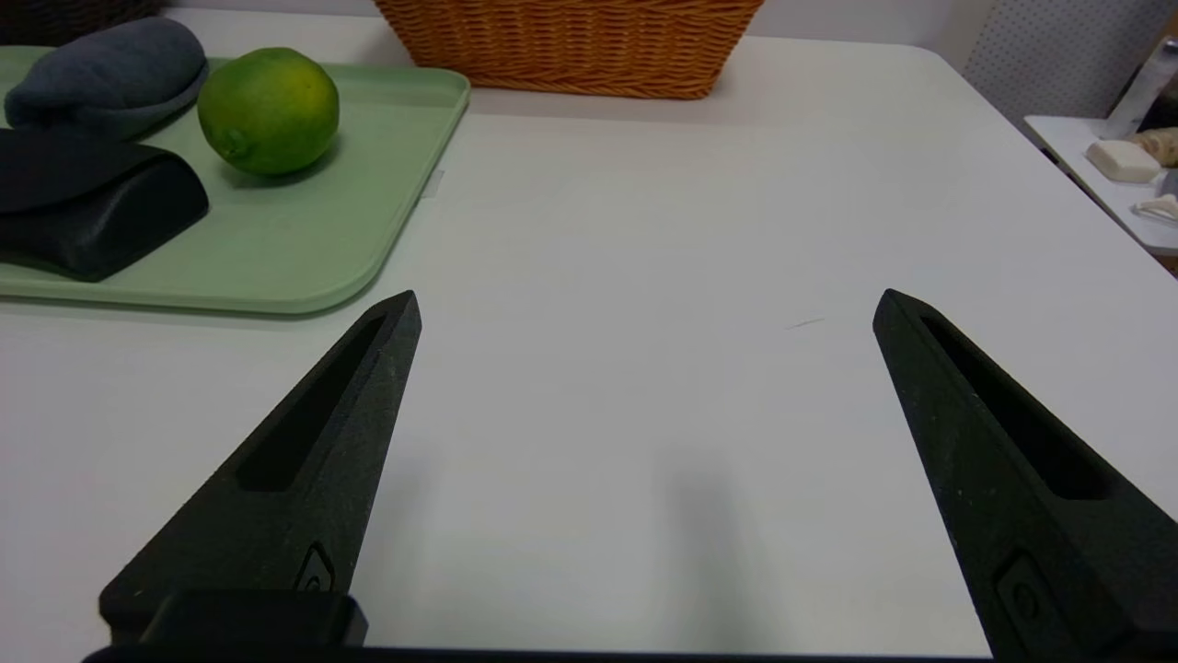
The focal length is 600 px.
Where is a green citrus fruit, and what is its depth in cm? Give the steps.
Position in the image: (267, 110)
Endpoints: (203, 132), (338, 92)
Apparent size = sqrt((338 - 203)**2 + (132 - 92)**2) = 141 px
True size ~ 7.1 cm
Depth = focal length * true size / apparent size = 600 * 7.1 / 141 = 30.2 cm
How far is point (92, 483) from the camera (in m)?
0.198
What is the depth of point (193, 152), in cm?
35.5
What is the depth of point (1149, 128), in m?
0.937
